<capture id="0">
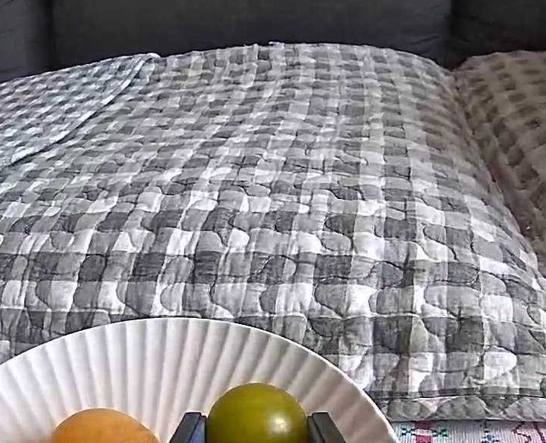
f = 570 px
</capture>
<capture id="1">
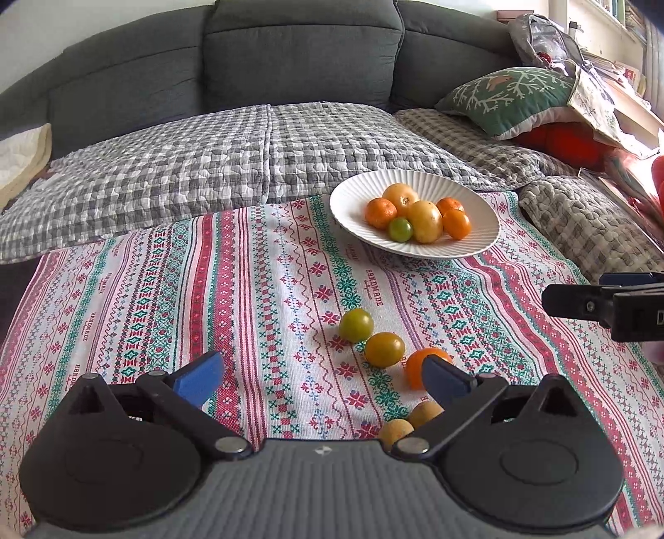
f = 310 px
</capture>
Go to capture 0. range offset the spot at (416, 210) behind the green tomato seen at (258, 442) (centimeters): 16.3
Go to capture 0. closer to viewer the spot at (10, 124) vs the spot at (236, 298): spot at (236, 298)
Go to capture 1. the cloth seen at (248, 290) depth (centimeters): 30.0
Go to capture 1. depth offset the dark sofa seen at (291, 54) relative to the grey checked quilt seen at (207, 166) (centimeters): 28.0
